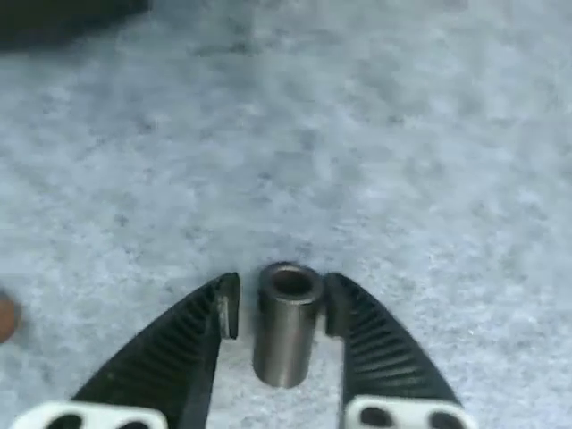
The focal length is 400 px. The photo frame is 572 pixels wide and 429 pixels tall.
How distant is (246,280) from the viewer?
4.58 inches

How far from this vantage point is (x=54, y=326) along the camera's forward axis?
13.2 cm

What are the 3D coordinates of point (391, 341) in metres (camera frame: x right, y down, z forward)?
(0.023, 0.030, 0.095)

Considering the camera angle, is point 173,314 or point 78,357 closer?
point 173,314

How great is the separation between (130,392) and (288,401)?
79mm

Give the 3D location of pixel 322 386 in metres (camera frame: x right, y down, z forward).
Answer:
(0.010, 0.060, 0.141)

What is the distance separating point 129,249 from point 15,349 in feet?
0.213

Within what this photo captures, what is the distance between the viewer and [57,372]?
0.469 ft

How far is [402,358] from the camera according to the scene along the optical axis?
0.297ft

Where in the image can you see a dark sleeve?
[287,327]

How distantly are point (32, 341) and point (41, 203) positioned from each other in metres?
0.057

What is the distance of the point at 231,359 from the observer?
0.446 feet

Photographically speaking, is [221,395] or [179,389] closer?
[179,389]

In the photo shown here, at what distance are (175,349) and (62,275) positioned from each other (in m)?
0.052

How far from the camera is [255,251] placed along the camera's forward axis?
11.3cm

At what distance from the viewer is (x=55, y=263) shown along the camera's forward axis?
118 mm

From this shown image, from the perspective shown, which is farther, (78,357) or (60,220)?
(78,357)

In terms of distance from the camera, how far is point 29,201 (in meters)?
0.108
